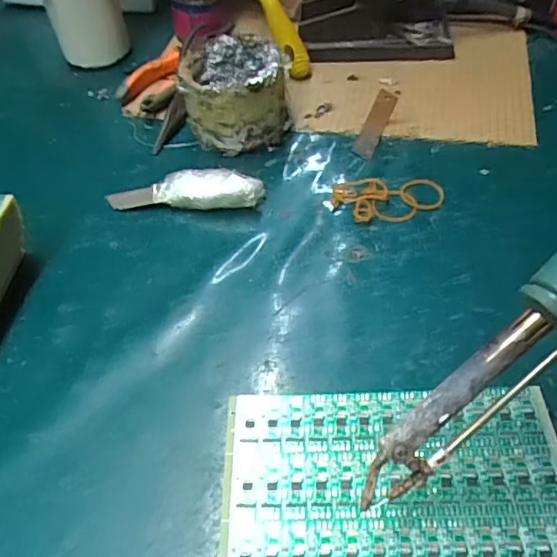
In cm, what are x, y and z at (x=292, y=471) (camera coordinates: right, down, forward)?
(0.7, 9.6, 26.5)

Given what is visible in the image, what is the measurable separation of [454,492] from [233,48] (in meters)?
0.335

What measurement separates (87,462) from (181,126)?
0.958ft

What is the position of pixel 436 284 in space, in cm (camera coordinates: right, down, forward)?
(10.0, 0.4, 33.9)

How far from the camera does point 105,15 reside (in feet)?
1.671

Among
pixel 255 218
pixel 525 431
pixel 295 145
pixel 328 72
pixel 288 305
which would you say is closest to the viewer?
pixel 525 431

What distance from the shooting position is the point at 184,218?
1.310ft

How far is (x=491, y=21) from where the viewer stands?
0.541 m

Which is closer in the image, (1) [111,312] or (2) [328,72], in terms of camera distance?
(1) [111,312]

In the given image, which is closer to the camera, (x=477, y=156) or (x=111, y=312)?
(x=111, y=312)

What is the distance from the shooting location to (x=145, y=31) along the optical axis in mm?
628

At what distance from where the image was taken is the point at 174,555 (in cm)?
24.7

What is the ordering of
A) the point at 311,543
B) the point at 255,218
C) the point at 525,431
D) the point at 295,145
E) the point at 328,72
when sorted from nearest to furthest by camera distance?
the point at 311,543 → the point at 525,431 → the point at 255,218 → the point at 295,145 → the point at 328,72

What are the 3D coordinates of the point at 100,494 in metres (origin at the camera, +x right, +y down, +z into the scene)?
(-0.089, 0.108, 0.268)

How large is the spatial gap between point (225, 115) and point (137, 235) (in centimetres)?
11.5

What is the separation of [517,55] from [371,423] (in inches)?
18.27

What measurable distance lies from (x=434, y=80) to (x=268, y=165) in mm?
225

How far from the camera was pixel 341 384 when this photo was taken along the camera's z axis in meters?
0.296

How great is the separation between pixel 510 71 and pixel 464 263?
0.328 metres

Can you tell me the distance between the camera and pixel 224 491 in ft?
0.859

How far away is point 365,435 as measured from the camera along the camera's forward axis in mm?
274

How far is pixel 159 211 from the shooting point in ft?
1.321

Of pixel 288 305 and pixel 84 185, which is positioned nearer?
pixel 288 305
